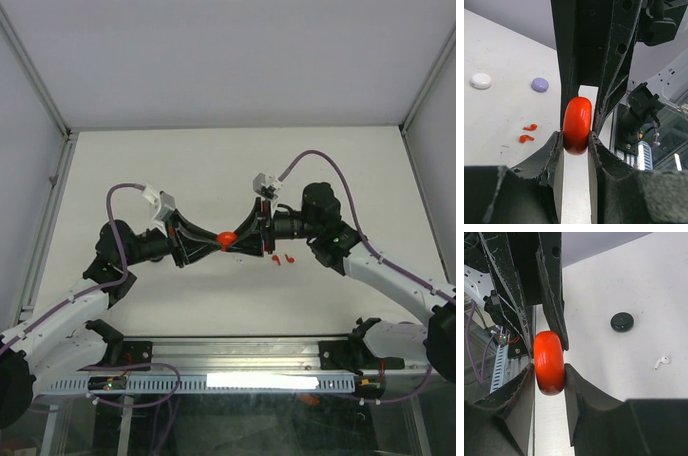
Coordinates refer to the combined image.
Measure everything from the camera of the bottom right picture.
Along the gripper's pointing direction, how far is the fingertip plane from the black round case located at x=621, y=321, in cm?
21.3
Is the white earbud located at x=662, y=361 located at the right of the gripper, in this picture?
yes
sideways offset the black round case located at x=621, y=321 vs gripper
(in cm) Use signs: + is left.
-15.7
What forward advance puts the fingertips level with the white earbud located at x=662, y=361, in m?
0.108
